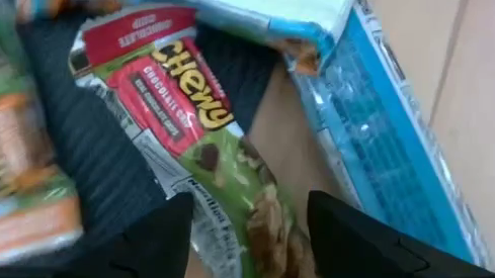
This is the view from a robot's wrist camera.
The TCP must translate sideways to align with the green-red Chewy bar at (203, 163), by 0.015 m left.
